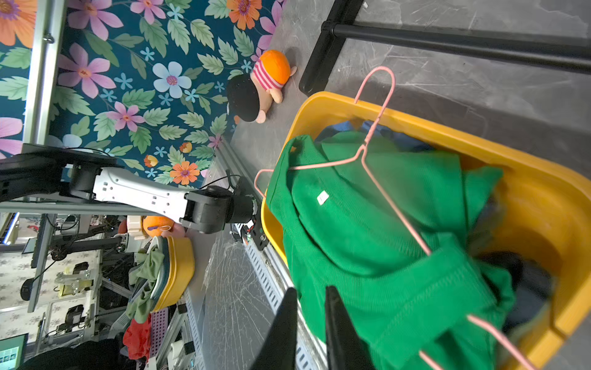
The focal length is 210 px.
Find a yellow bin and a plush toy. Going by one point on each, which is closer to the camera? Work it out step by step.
Yellow bin: at (544, 194), depth ≈ 18.7 cm
Plush toy: at (253, 90), depth ≈ 49.2 cm
Compare the depths: 18.7 < 49.2
Closer: yellow bin
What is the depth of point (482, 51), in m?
0.246
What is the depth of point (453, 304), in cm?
14.2
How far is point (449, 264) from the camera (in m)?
0.148
